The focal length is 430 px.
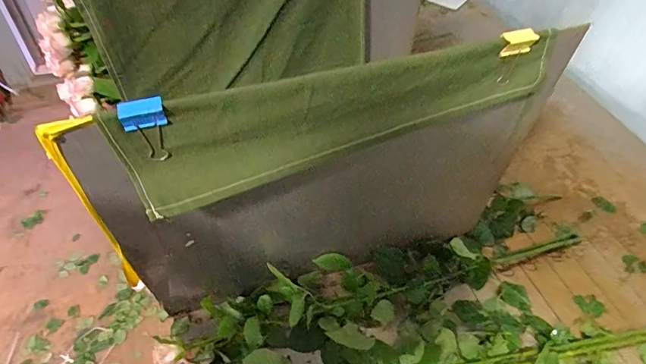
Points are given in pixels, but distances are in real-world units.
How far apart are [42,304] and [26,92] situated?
917 millimetres

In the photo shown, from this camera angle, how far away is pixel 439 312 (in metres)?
0.62

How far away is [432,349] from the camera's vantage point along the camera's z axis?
57.0 cm

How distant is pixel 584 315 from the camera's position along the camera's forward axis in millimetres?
644

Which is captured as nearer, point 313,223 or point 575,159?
point 313,223

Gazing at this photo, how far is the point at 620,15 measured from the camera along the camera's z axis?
95.4cm

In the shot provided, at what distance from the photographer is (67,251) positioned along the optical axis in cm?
146.9

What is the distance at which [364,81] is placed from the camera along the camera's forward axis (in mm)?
371

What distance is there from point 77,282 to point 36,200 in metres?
0.37

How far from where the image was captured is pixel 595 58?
40.54 inches

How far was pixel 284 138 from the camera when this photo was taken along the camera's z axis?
387mm

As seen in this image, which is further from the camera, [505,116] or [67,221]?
[67,221]

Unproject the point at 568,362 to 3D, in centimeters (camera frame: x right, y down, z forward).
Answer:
(33.9, 24.9, 59.1)

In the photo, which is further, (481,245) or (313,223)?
(481,245)

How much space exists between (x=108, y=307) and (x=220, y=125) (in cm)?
126.9

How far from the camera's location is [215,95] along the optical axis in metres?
0.33

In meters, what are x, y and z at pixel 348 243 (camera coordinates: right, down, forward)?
(0.036, 0.086, 0.603)

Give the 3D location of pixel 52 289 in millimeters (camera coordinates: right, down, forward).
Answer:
(-889, 353, 1409)

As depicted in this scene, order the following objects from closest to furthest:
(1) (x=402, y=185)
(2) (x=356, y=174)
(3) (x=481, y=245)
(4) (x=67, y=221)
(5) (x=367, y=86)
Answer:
(5) (x=367, y=86) < (2) (x=356, y=174) < (1) (x=402, y=185) < (3) (x=481, y=245) < (4) (x=67, y=221)

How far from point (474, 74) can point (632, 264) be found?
1.698 feet

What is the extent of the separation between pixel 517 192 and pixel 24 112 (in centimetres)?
195.1

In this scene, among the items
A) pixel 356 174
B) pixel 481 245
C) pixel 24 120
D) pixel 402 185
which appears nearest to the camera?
pixel 356 174

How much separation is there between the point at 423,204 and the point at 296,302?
0.22 m
